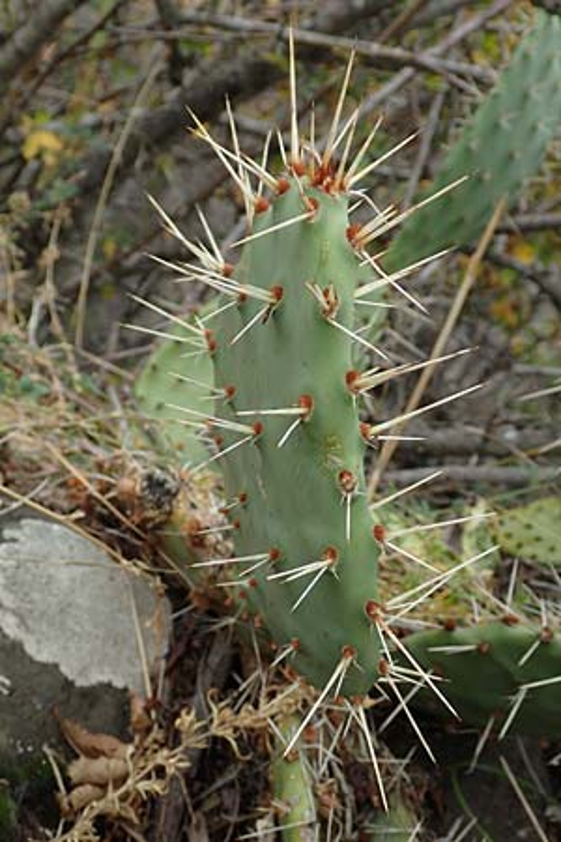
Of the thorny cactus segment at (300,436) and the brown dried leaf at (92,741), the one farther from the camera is the brown dried leaf.
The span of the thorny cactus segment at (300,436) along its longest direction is 7 in.
